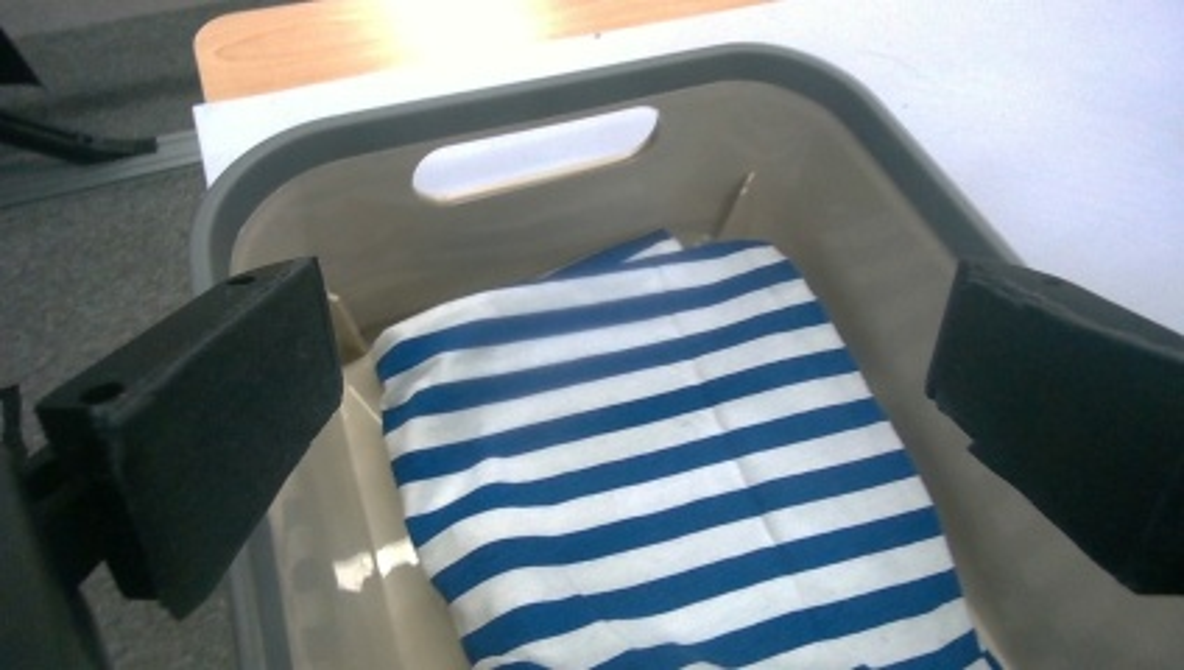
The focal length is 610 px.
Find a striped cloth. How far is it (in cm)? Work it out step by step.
Location: (668, 506)
Edges: (434, 579), (890, 427)
Apparent span = √((890 − 434)² + (579 − 427)²) = 481 px
Actual span ≈ 14.7 cm
Distance from the camera = focal length × actual span ÷ apparent span = 610 × 14.7 ÷ 481 = 18.6 cm
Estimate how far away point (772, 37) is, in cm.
34.5
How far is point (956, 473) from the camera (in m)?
0.19
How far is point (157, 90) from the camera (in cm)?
119.8
